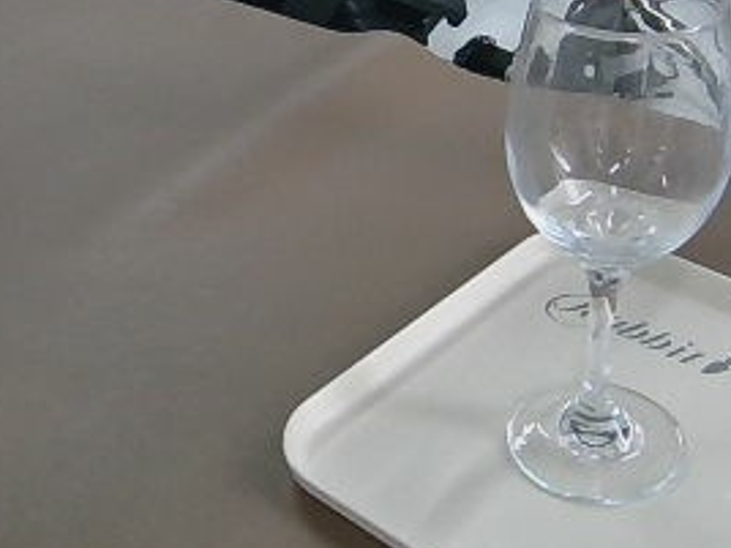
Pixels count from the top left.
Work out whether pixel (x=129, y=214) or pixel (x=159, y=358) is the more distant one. pixel (x=129, y=214)
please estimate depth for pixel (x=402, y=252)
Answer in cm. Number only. 65.0
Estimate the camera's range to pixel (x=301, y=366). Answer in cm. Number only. 57.8
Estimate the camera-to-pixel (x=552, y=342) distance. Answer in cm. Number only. 58.6
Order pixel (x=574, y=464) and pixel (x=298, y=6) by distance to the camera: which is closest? pixel (x=574, y=464)
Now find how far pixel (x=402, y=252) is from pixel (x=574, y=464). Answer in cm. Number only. 17.0
